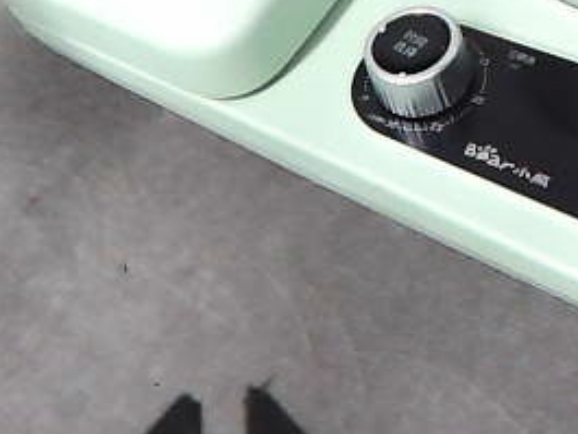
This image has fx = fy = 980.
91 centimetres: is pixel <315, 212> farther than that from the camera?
no
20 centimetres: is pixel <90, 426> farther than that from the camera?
yes
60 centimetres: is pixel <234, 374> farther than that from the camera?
no
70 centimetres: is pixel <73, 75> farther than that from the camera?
no
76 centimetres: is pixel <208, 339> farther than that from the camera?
no
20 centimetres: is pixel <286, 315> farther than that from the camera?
yes
